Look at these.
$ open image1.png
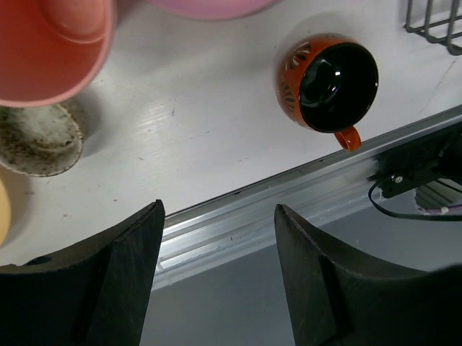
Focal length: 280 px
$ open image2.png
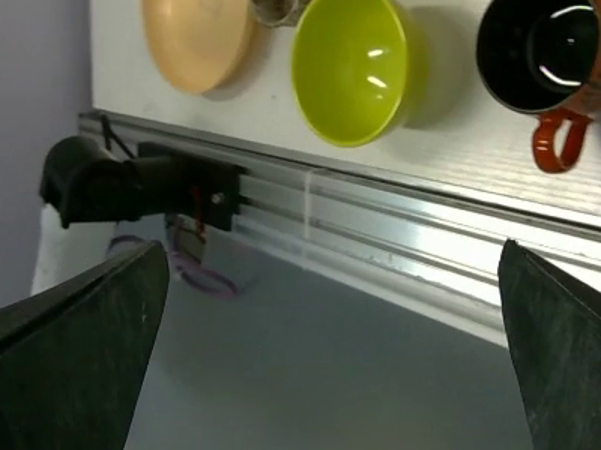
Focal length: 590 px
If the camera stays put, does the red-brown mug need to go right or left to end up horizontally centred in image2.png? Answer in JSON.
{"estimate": "left"}

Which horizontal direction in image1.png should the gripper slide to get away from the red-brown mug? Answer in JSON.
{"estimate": "left"}

